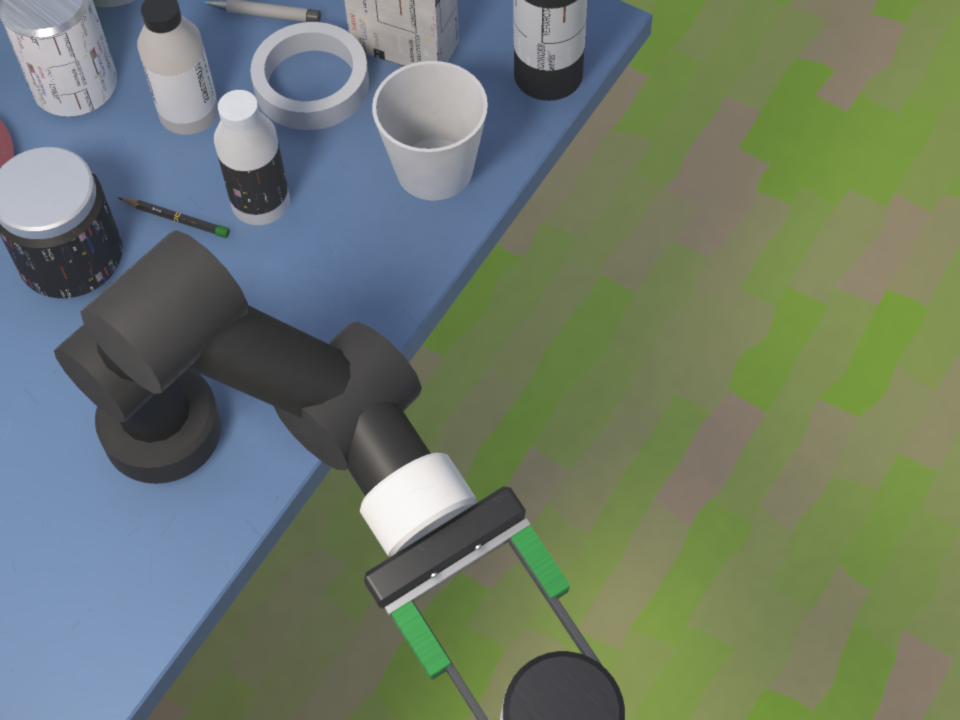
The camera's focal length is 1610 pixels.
Q1. Say whether the jar at (57, 223) is located less than 0.9 metres from the camera that shot this.
A1. No

Q2. How far into the scene is the marker at (266, 10), counting from the camera? In metres, please.
A2. 1.42

Q3. Could you work out the distance between the marker at (266, 10) and the bottle at (176, 68)? In metres, please.
A3. 0.16

Q4. Can you tell how far the bottle at (176, 68) is from the camera? In metres, please.
A4. 1.29

Q5. In three-dimensional space, how far apart are the jar at (57, 223) and the can at (61, 53)? In metres, please.
A5. 0.18

Q6. Estimate depth: the point at (740, 89). In metres, please.
A6. 2.26

Q7. depth of the point at (351, 436)
In metres, please.
A7. 1.05

Q8. Estimate the real-world distance between the point at (397, 504) and the point at (467, 559). In metres, please.
A8. 0.06

